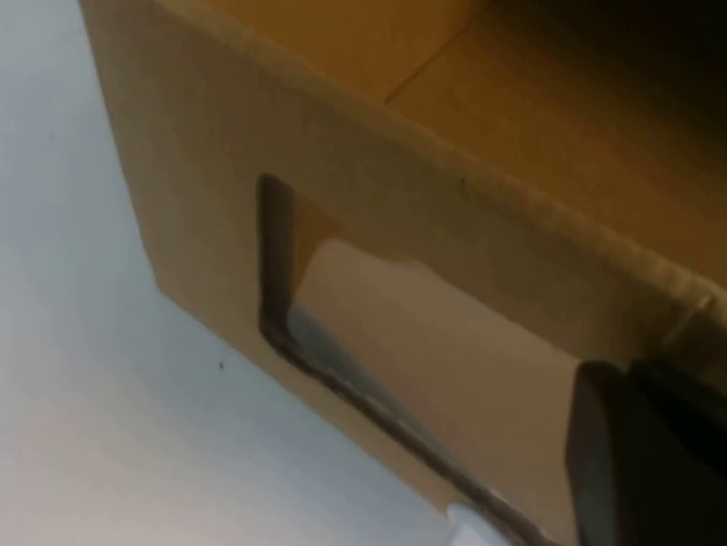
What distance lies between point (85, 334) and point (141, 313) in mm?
33

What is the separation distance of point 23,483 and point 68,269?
137mm

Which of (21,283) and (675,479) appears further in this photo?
(21,283)

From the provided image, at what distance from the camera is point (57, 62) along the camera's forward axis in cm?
54.4

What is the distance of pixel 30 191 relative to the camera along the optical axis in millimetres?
457

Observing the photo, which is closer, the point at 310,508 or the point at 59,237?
the point at 310,508

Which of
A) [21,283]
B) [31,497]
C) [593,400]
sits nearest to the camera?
[593,400]

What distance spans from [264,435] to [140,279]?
0.129m

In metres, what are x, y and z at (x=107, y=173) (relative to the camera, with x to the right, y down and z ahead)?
(-0.174, -0.068, 0.476)

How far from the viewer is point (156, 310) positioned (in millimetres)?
416

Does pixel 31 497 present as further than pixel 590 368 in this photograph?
Yes

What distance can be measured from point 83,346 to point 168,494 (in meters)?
0.104

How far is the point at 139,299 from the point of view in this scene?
0.420 meters

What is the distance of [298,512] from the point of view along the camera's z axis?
351 mm

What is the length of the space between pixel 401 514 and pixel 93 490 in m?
0.153

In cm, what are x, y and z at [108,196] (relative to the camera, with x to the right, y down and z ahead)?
(-16.8, -5.1, 46.3)

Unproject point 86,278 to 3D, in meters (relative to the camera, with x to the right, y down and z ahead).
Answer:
(-0.167, 0.004, 0.423)

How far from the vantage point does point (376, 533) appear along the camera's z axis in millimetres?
349

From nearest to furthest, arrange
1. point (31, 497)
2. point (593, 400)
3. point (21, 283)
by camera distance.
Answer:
point (593, 400) → point (31, 497) → point (21, 283)

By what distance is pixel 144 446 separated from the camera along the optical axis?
0.359 metres

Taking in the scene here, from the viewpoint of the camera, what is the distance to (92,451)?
0.354m

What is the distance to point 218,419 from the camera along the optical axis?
1.239ft

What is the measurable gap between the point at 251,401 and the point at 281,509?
2.51 inches
